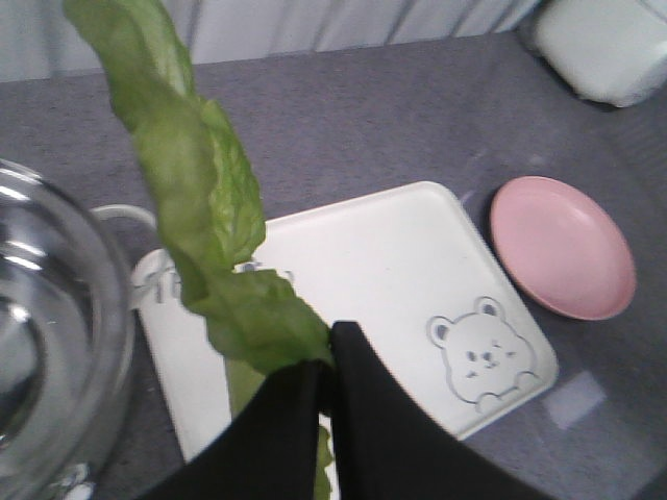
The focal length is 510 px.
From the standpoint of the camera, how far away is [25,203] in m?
0.329

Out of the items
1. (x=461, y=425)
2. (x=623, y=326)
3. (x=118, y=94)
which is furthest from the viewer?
(x=623, y=326)

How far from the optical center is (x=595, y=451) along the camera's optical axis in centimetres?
51.7

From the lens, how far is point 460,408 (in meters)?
0.490

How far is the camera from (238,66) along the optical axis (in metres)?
0.655

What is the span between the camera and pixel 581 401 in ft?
1.783

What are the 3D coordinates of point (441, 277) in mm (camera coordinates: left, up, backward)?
(-131, -55, -568)

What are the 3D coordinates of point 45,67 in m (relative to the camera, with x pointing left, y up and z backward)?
(0.291, 0.169, -0.547)

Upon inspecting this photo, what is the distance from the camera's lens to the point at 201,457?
0.223 feet

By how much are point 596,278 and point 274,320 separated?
636 mm

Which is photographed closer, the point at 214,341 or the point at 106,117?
the point at 214,341

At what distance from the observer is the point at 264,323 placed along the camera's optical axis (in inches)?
4.18

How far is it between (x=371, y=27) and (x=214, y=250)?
2.329ft

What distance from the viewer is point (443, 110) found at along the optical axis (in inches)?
29.08

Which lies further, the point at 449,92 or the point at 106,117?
the point at 449,92

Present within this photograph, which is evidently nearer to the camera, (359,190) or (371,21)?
(359,190)

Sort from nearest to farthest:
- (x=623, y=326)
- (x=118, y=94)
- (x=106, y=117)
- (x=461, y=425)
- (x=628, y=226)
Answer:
(x=118, y=94)
(x=461, y=425)
(x=106, y=117)
(x=623, y=326)
(x=628, y=226)

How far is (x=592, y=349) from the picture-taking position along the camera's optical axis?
1.923ft

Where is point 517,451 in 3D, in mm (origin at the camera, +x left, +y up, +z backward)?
(-184, -211, -490)

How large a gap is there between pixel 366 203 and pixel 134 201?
247mm

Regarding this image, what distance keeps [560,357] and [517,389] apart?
3.14 inches

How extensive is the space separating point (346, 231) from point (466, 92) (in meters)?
0.360

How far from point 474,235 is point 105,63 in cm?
54.6
